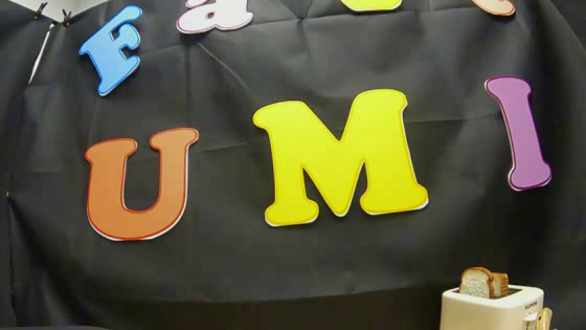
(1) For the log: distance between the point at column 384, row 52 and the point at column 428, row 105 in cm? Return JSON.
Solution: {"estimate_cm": 16.9}
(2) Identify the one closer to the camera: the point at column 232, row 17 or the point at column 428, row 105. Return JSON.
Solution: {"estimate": "point at column 428, row 105"}
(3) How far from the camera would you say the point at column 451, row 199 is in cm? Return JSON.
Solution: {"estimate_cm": 59.5}
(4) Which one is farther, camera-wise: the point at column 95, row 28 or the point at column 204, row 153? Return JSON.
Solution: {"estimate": "point at column 95, row 28"}
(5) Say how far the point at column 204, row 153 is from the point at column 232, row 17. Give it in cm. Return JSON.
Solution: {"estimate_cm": 44.5}
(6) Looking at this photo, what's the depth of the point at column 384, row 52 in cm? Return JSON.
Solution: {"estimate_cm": 70.4}
